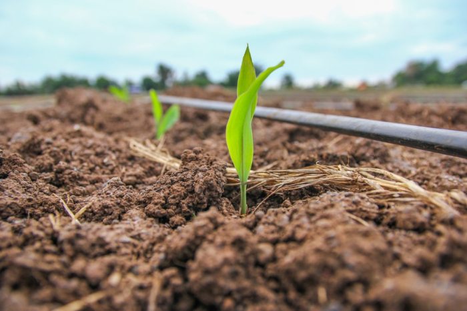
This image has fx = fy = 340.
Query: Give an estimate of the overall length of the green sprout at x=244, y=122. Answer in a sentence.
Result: It's about 85 millimeters long.
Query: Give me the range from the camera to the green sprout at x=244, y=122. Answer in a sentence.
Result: Its depth is about 171 millimeters.
